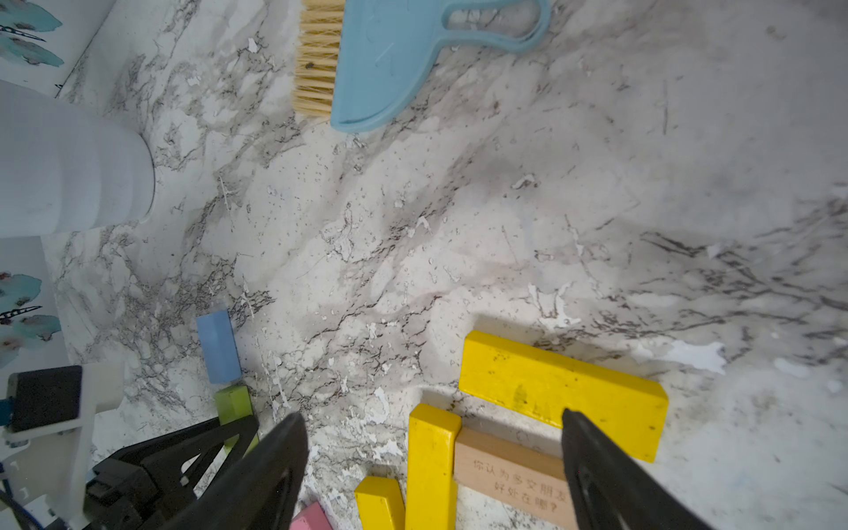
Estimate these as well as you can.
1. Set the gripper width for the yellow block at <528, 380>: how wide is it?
3.2 cm
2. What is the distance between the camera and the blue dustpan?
17.1 cm
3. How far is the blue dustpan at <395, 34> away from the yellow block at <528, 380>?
19.2 cm
